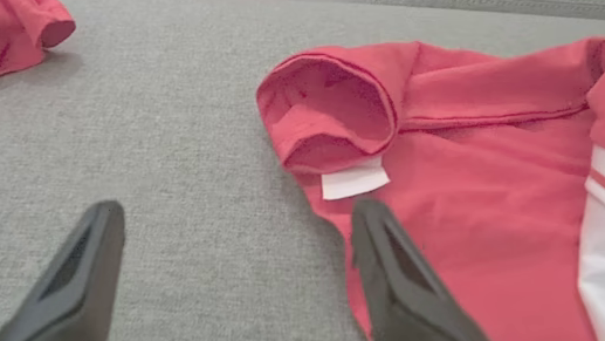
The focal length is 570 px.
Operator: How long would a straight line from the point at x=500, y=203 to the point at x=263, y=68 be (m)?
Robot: Best guess: 0.146 m.
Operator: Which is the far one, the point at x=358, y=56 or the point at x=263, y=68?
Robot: The point at x=263, y=68 is further away.
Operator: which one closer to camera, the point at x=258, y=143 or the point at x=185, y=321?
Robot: The point at x=185, y=321 is in front.
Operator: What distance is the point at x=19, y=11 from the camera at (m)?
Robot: It's roughly 0.279 m from the lens.
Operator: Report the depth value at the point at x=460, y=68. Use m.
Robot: Somewhere near 0.282 m.
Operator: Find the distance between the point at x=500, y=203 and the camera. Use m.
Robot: Estimated at 0.236 m.
